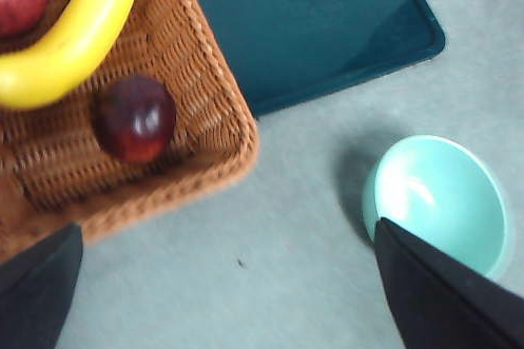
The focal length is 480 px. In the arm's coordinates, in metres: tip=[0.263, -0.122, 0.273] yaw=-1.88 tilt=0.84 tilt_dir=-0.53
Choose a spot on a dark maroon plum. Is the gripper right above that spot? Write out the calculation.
Dark maroon plum: at (134, 118)
Going straight down, the gripper lands at: (148, 312)
Gap right in the image ≈ -0.024 m
Gap up in the image ≈ 0.114 m
Image right, in the arm's axes = (cos(yaw), sin(yaw)) = (cos(-1.88), sin(-1.88)) = (-0.304, -0.953)
Image up, in the arm's axes = (-sin(yaw), cos(yaw)) = (0.953, -0.304)
Move = gap right × image right + gap up × image up = -0.024 × (-0.304, -0.953) + 0.114 × (0.953, -0.304) = (0.116, -0.012) m
Target = tip + move = (0.263, -0.122) + (0.116, -0.012) = (0.379, -0.134) m
Distance to move = √(0.116² + (-0.012)²) = 0.117 m
Lined up (within 0.02 m)? 0.117 ≥ 0.02, so no
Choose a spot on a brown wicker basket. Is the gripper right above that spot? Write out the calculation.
Brown wicker basket: at (222, 103)
Going straight down, the gripper lands at: (148, 312)
Gap right in the image ≈ 0.040 m
Gap up in the image ≈ 0.142 m
Image right, in the arm's axes = (cos(yaw), sin(yaw)) = (cos(-1.88), sin(-1.88)) = (-0.304, -0.953)
Image up, in the arm's axes = (-sin(yaw), cos(yaw)) = (0.953, -0.304)
Move = gap right × image right + gap up × image up = 0.040 × (-0.304, -0.953) + 0.142 × (0.953, -0.304) = (0.123, -0.081) m
Target = tip + move = (0.263, -0.122) + (0.123, -0.081) = (0.386, -0.203) m
Distance to move = √(0.123² + (-0.081)²) = 0.147 m
Lined up (within 0.02 m)? 0.147 ≥ 0.02, so no
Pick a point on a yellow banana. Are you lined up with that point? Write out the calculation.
Yellow banana: at (64, 39)
Going straight down, the gripper lands at: (148, 312)
Gap right in the image ≈ -0.077 m
Gap up in the image ≈ 0.175 m
Image right, in the arm's axes = (cos(yaw), sin(yaw)) = (cos(-1.88), sin(-1.88)) = (-0.304, -0.953)
Image up, in the arm's axes = (-sin(yaw), cos(yaw)) = (0.953, -0.304)
Move = gap right × image right + gap up × image up = -0.077 × (-0.304, -0.953) + 0.175 × (0.953, -0.304) = (0.190, 0.020) m
Target = tip + move = (0.263, -0.122) + (0.190, 0.020) = (0.453, -0.102) m
Distance to move = √(0.190² + 0.020²) = 0.191 m
Lined up (within 0.02 m)? 0.191 ≥ 0.02, so no
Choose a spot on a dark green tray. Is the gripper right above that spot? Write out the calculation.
Dark green tray: at (311, 17)
Going straight down, the gripper lands at: (148, 312)
Gap right in the image ≈ 0.140 m
Gap up in the image ≈ 0.274 m
Image right, in the arm's axes = (cos(yaw), sin(yaw)) = (cos(-1.88), sin(-1.88)) = (-0.304, -0.953)
Image up, in the arm's axes = (-sin(yaw), cos(yaw)) = (0.953, -0.304)
Move = gap right × image right + gap up × image up = 0.140 × (-0.304, -0.953) + 0.274 × (0.953, -0.304) = (0.219, -0.217) m
Target = tip + move = (0.263, -0.122) + (0.219, -0.217) = (0.482, -0.339) m
Distance to move = √(0.219² + (-0.217)²) = 0.308 m
Lined up (within 0.02 m)? 0.308 ≥ 0.02, so no
